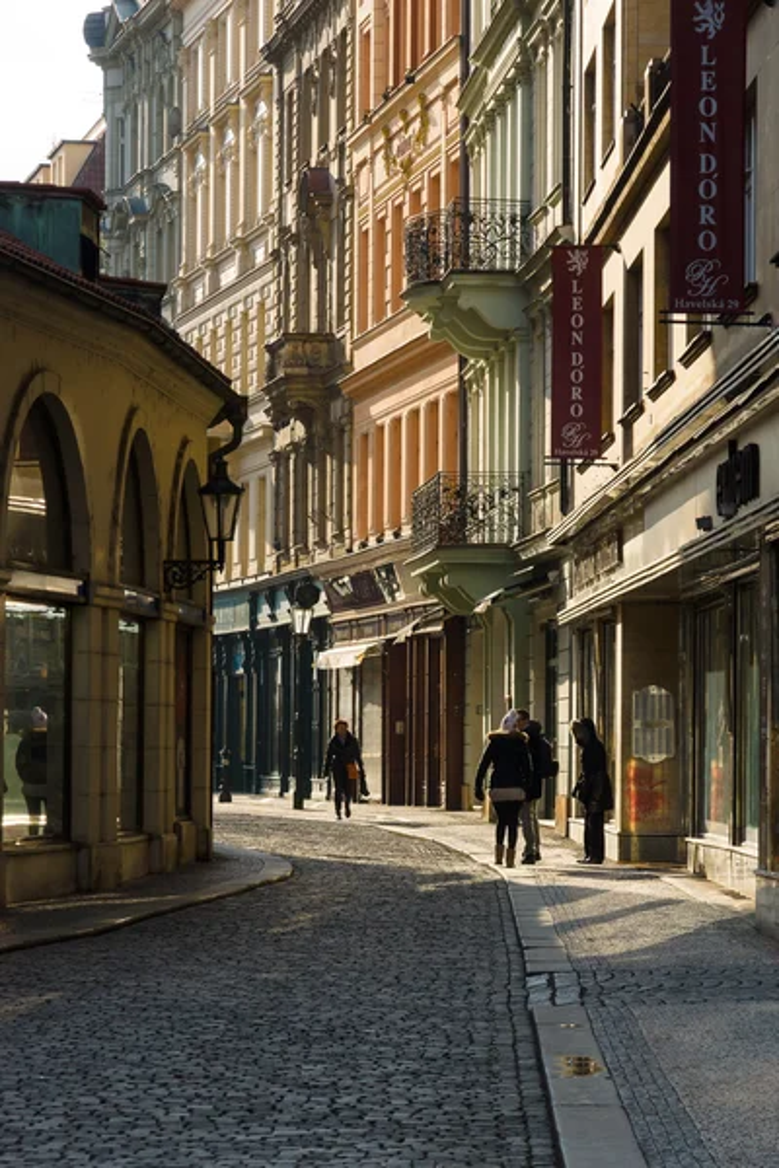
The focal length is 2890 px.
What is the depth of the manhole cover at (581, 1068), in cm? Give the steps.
Edge pixels: (560, 1066), (602, 1066)
Real size ≈ 16.9 cm
Size in the image = 602 − 560 = 42 px
Depth = focal length × real size ÷ size in the image = 2890 × 16.9 ÷ 42 = 1162.9 cm
